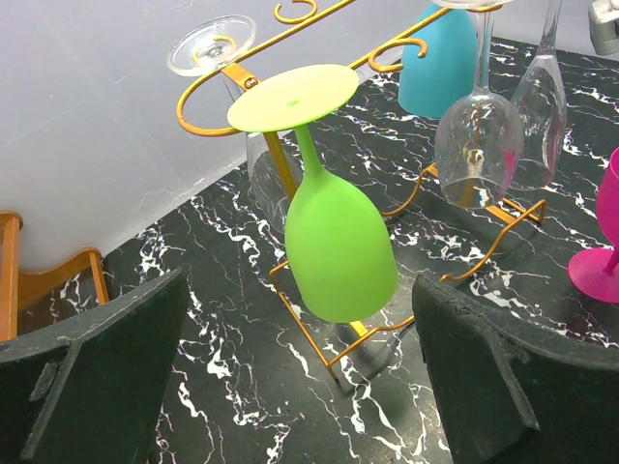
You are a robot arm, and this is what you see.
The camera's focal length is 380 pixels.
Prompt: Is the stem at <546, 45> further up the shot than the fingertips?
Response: yes

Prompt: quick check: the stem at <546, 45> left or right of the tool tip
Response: right

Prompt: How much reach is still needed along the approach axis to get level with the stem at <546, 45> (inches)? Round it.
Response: 9in

